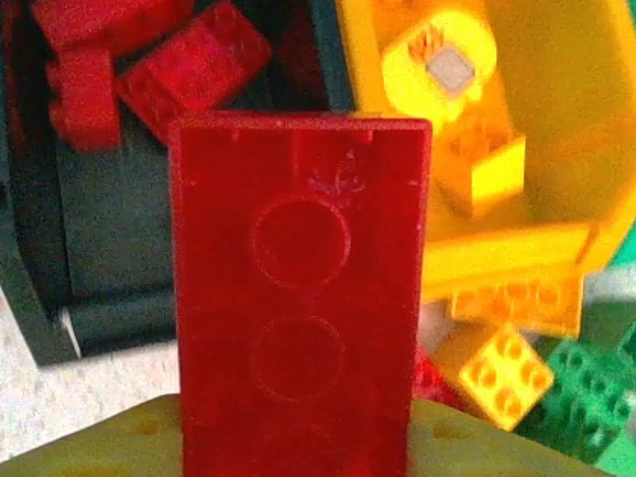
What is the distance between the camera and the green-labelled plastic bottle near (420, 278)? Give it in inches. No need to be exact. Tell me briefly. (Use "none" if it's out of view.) none
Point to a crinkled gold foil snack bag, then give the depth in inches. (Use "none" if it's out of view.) none
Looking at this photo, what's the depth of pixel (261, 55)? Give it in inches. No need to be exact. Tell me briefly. Looks like 10 inches.
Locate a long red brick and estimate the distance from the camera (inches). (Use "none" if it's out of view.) (299, 354), 3 inches
